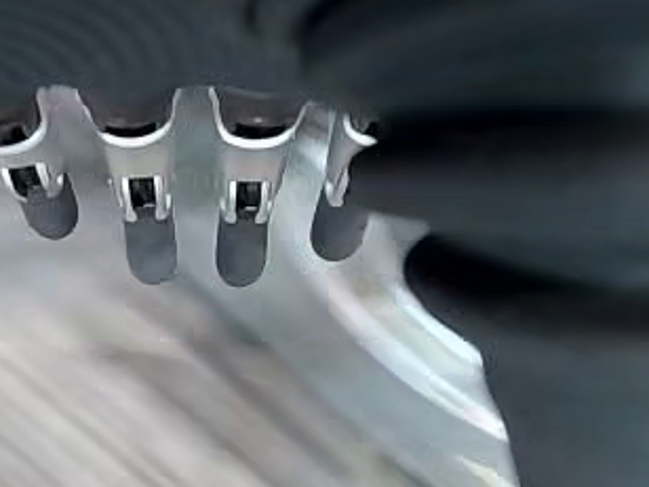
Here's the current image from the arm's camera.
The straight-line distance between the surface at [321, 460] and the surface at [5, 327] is 36.8 centimeters.
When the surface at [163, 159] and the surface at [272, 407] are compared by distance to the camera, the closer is the surface at [163, 159].
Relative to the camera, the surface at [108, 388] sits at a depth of 64.4 centimeters.
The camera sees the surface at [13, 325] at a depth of 62.3 centimeters.
